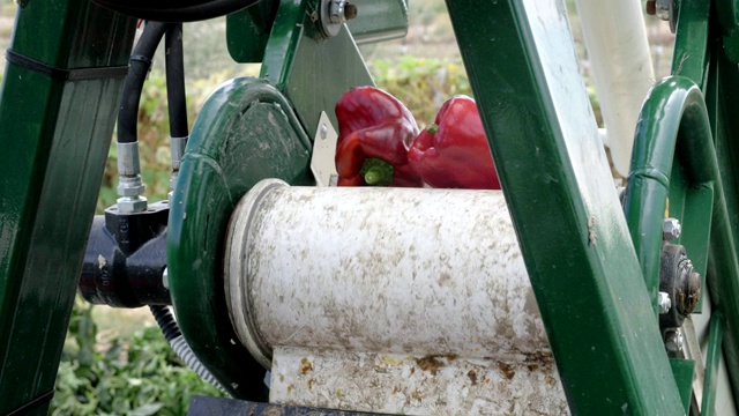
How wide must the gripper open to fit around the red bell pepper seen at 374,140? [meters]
0.08 metres
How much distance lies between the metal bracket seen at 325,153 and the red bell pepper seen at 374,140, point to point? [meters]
0.07 metres
